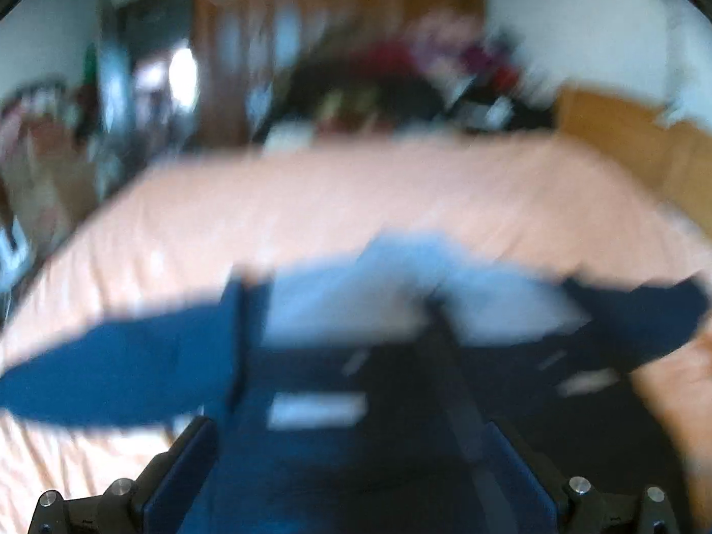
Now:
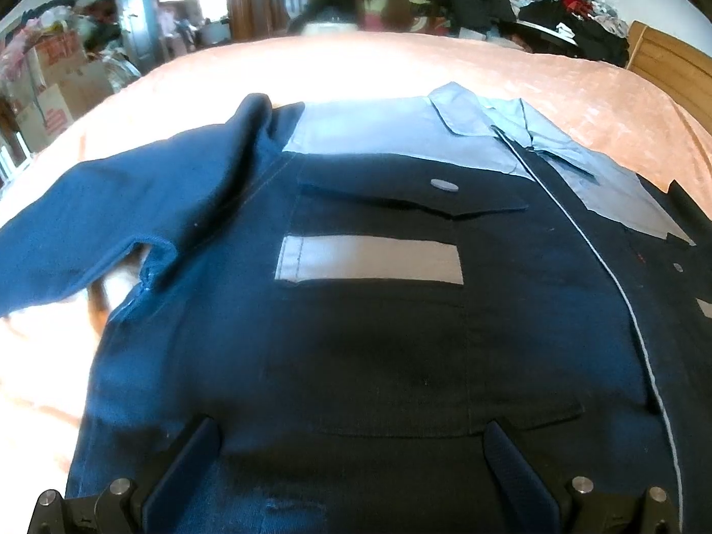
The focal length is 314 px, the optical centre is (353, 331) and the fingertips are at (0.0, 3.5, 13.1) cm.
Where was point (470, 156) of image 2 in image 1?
[382, 324]
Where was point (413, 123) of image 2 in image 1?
[345, 295]
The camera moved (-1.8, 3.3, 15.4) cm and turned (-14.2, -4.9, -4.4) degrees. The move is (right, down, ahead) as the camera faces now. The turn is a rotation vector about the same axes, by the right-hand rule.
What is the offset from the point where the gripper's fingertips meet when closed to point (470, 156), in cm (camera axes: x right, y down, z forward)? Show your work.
Same point in image 1: (382, 324)
Lens distortion: too large to triangulate
Depth by eye ~ 21.7 cm
Right of the camera ~ 9.6 cm
Down from the camera ~ -14.5 cm
Offset = (right, down, depth) - fingertips = (9.6, -14.5, 21.7) - (0.0, 3.5, 13.1) = (9.6, -18.0, 8.6) cm
If I closed now, would that point be between the fingertips? no
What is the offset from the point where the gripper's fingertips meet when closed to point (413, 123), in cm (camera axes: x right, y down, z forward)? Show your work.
Same point in image 1: (345, 295)
Lens distortion: too large to triangulate
Depth by eye ~ 24.4 cm
Right of the camera ~ 5.6 cm
Down from the camera ~ -19.6 cm
Offset = (right, down, depth) - fingertips = (5.6, -19.6, 24.4) - (0.0, 3.5, 13.1) = (5.6, -23.1, 11.3) cm
If I closed now, would that point be between the fingertips? no
